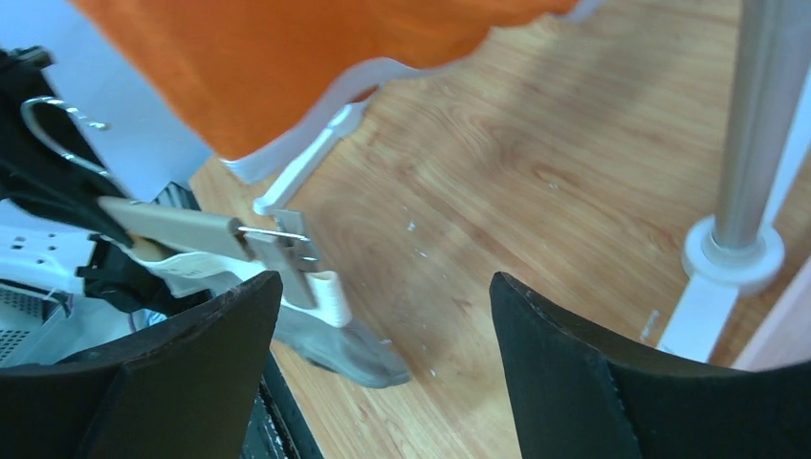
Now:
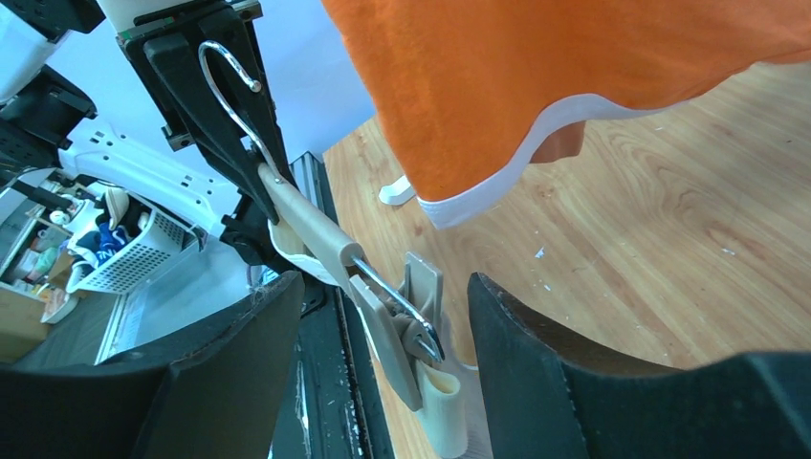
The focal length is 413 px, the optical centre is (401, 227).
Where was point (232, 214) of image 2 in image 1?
[90, 265]
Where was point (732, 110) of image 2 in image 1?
[535, 70]
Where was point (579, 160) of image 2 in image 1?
[428, 135]
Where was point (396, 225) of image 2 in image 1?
hidden
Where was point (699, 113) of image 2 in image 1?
[513, 76]
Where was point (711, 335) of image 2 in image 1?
[553, 257]
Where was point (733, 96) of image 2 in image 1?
[534, 58]
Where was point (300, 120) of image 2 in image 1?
[154, 150]
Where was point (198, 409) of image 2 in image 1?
on the gripper
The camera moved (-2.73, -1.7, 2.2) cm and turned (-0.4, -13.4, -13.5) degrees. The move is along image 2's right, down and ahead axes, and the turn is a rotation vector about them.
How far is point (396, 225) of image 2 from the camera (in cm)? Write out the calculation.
Same point in image 1: hidden, so can't triangulate
Estimated depth ≈ 58.9 cm
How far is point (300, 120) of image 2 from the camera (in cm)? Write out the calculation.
Same point in image 1: (154, 150)
Lens distortion: small
With the camera's turn undone = (154, 150) rotated by (0.4, 13.4, 13.5) degrees = (292, 115)
Disparity in x = 292 − 300 = -8 px, too small to triangulate
Estimated depth ≈ 81.7 cm
